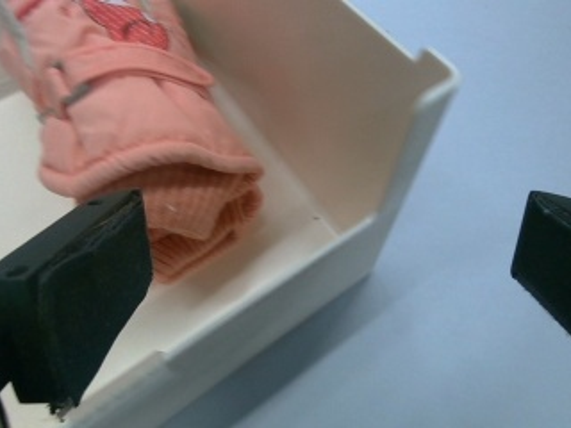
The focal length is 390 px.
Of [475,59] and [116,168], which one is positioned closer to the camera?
[116,168]

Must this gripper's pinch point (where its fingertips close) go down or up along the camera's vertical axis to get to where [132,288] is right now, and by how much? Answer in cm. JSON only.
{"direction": "down", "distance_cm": 2.1}

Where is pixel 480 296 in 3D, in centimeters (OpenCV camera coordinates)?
(11.1, 4.7, 21.3)

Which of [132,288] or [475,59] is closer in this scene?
[132,288]

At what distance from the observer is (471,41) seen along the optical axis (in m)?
0.302

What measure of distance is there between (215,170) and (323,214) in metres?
0.088

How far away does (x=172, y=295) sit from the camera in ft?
0.722

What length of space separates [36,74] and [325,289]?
0.536 feet

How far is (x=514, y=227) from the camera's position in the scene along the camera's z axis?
231 millimetres

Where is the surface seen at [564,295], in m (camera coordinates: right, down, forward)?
(0.057, 0.017, 0.076)

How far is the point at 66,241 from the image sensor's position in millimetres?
69

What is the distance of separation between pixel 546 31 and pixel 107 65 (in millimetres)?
334

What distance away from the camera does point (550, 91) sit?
27.7cm

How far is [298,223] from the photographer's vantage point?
0.776ft

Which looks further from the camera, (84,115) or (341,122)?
(341,122)

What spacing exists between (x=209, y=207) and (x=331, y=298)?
0.289ft

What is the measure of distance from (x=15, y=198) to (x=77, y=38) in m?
0.131

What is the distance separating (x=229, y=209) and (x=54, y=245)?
0.431 ft

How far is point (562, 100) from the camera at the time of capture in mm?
272

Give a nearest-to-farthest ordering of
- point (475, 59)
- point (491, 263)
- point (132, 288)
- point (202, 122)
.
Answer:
point (132, 288)
point (202, 122)
point (491, 263)
point (475, 59)

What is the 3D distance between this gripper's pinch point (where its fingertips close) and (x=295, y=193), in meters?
0.139

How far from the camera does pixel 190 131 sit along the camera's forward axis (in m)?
0.160

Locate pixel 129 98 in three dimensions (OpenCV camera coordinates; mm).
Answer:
(-62, -46, 158)

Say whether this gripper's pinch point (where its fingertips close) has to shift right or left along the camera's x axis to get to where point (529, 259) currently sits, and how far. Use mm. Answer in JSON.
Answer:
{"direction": "right", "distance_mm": 45}

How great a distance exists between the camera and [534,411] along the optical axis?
0.611 feet

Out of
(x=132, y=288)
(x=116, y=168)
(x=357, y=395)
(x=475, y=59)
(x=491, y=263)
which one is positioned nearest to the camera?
(x=132, y=288)

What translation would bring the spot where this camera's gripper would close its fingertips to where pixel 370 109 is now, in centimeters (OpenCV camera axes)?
(2.4, -3.9, 5.1)
